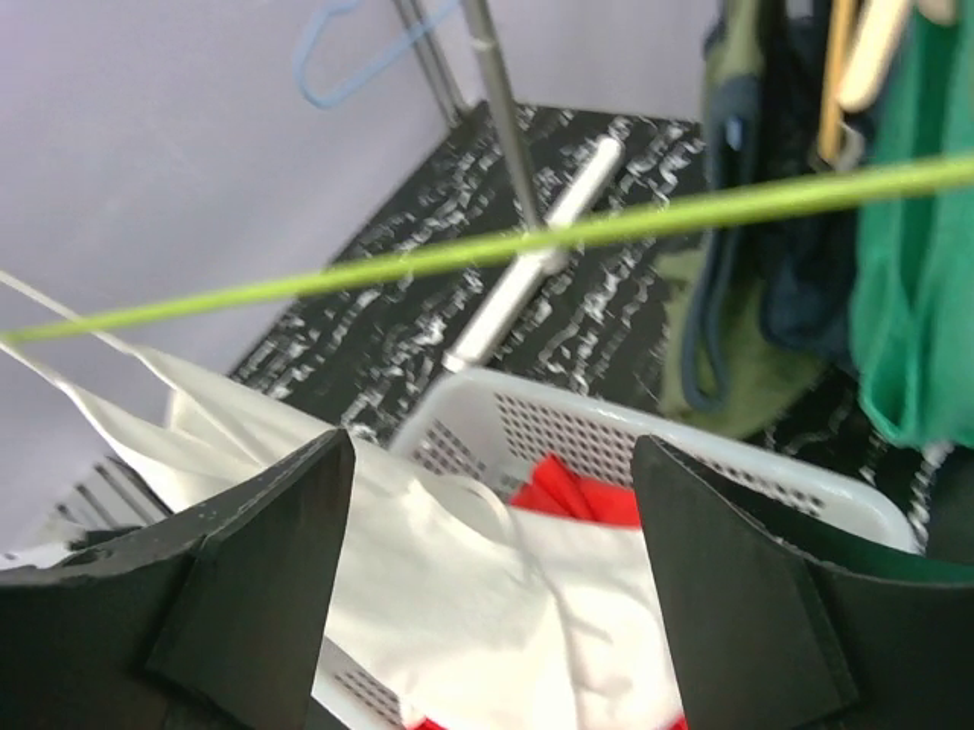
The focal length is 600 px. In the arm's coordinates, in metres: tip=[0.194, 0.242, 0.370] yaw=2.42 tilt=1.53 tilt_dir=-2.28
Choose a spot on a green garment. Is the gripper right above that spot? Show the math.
Green garment: at (915, 288)
Going straight down, the gripper lands at: (635, 657)
Error right in the picture ≈ 0.173 m
Error up in the picture ≈ 0.132 m
Picture right, in the arm's axes = (cos(yaw), sin(yaw)) = (cos(2.42), sin(2.42)) = (-0.751, 0.661)
Picture up, in the arm's axes = (-sin(yaw), cos(yaw)) = (-0.661, -0.751)
Move = error right · picture right + error up · picture up = 0.173 · (-0.751, 0.661) + 0.132 · (-0.661, -0.751) = (-0.217, 0.015) m
New position = tip + move = (0.194, 0.242) + (-0.217, 0.015) = (-0.023, 0.257) m
Length of the move = √((-0.217)² + 0.015²) = 0.218 m
Lined up (within 0.02 m)? 0.218 ≥ 0.02, so no
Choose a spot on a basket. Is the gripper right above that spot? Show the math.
Basket: at (484, 425)
Going straight down, the gripper lands at: (635, 657)
Error right in the picture ≈ -0.107 m
Error up in the picture ≈ 0.205 m
Picture right, in the arm's axes = (cos(yaw), sin(yaw)) = (cos(2.42), sin(2.42)) = (-0.751, 0.661)
Picture up, in the arm's axes = (-sin(yaw), cos(yaw)) = (-0.661, -0.751)
Move = error right · picture right + error up · picture up = -0.107 · (-0.751, 0.661) + 0.205 · (-0.661, -0.751) = (-0.055, -0.225) m
New position = tip + move = (0.194, 0.242) + (-0.055, -0.225) = (0.139, 0.017) m
Length of the move = √((-0.055)² + (-0.225)²) = 0.232 m
Lined up (within 0.02 m)? 0.232 ≥ 0.02, so no
